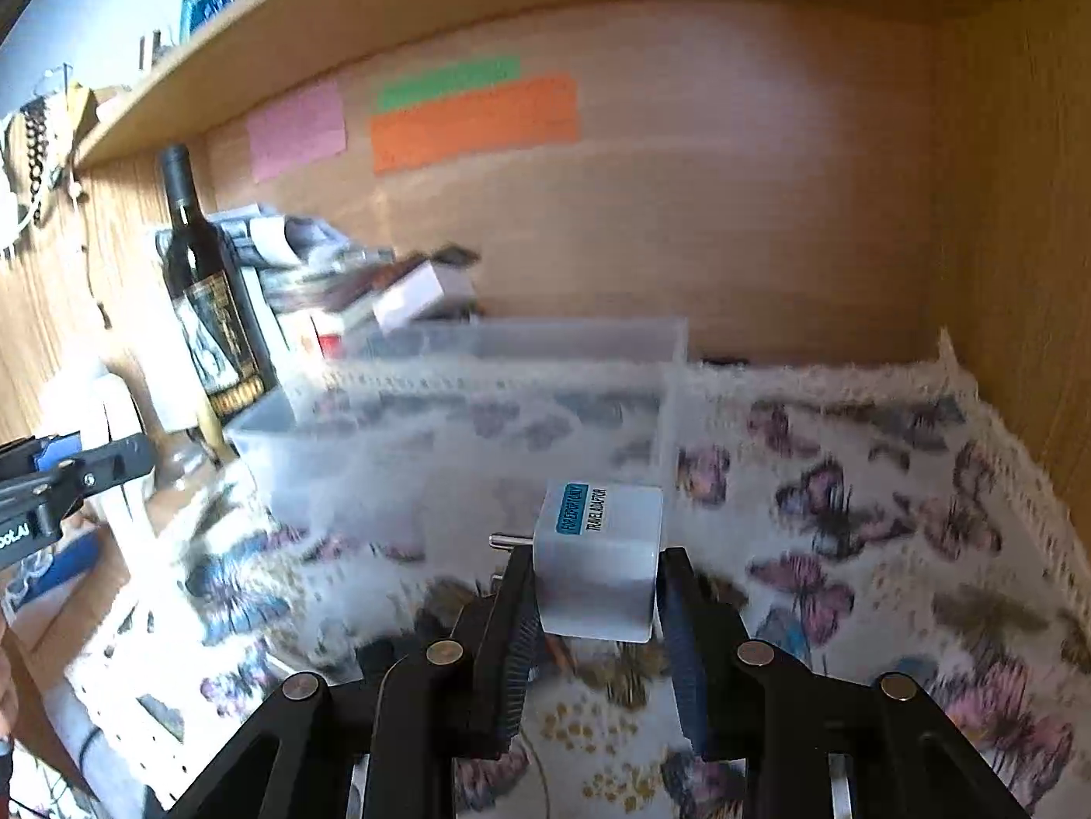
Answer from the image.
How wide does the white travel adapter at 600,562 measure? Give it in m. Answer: 0.028 metres
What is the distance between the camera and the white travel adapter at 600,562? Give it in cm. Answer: 10.6 centimetres
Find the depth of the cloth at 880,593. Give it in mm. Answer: 193 millimetres
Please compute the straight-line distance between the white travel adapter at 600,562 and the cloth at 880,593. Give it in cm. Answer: 16.6 centimetres
